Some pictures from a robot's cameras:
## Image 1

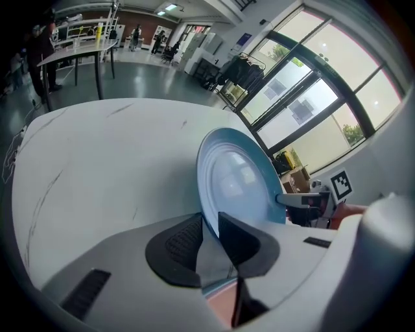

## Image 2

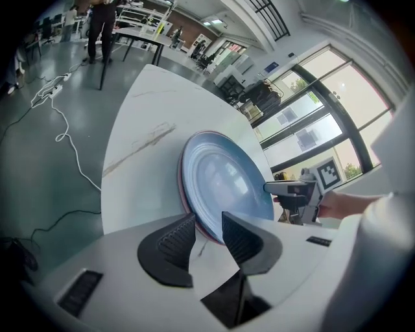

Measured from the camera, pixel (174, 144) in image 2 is 0.20 m away.
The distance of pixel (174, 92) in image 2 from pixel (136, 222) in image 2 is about 0.36 m.
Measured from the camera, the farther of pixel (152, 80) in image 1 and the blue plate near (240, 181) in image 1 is pixel (152, 80) in image 1.
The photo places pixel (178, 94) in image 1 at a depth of 1.71 m.
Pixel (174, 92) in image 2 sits 0.27 m from the camera.
